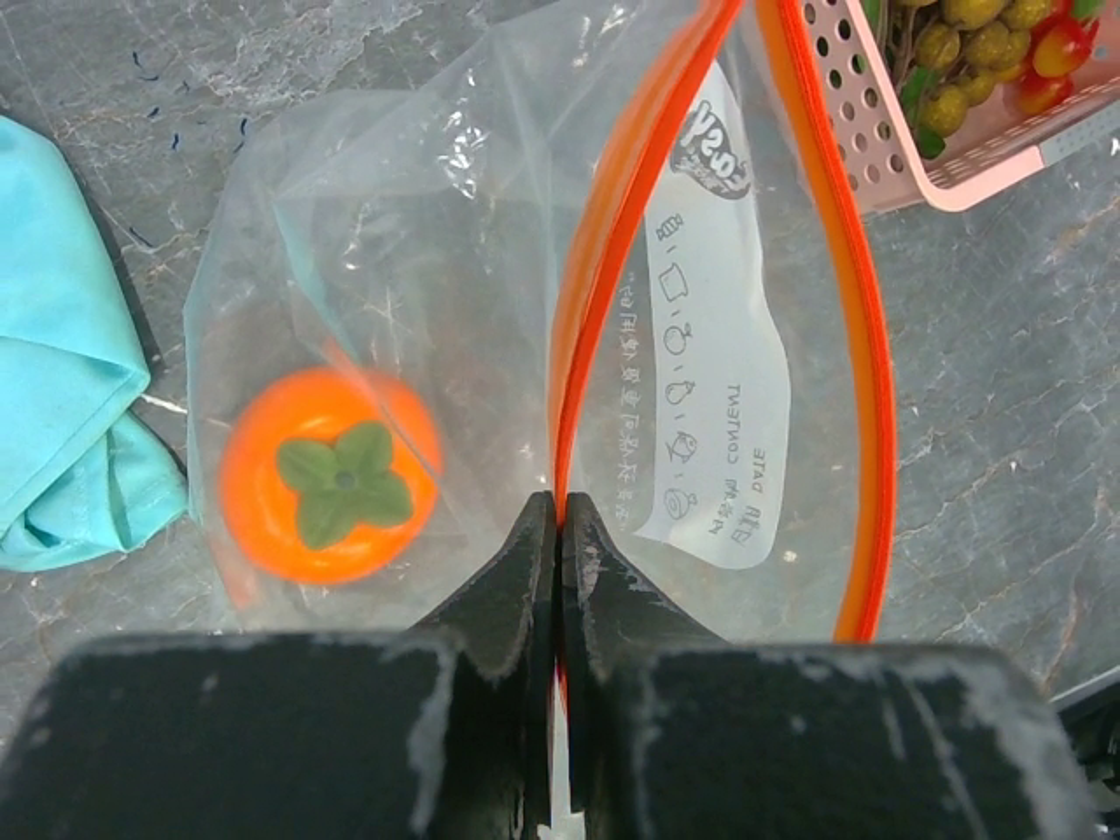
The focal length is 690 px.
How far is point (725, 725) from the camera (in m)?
0.031
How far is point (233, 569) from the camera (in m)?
0.296
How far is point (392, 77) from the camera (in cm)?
30.2
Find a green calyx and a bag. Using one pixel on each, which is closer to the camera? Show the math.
Green calyx: at (343, 482), depth ≈ 26.8 cm
Bag: at (441, 322), depth ≈ 31.1 cm
Compare the depths: 26.8 < 31.1
Answer: green calyx
